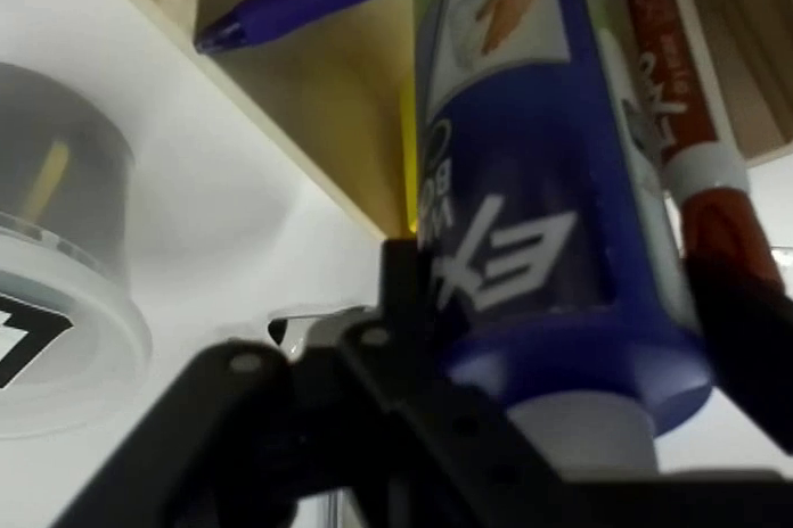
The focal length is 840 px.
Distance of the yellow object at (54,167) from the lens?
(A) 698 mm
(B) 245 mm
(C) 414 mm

(B) 245 mm

